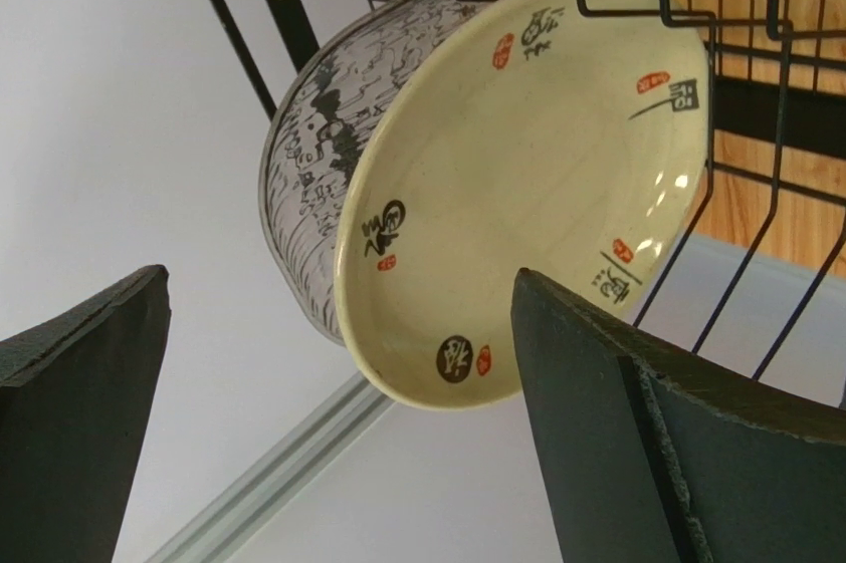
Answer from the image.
Which object has the larger distance to the gripper's fingertips, the bowl at [351, 79] or the dish rack at [829, 2]?
dish rack

quick one: in the image, would the cream plate at [534, 160] go down or up to get to the dish rack at [829, 2]?
up

Is the cream plate at [534, 160] to the right of the parallel jaws?
Yes.

The cream plate at [534, 160] stays put while the dish rack at [829, 2] is moved to it. Is that move closer to the camera or farther from the camera?
closer

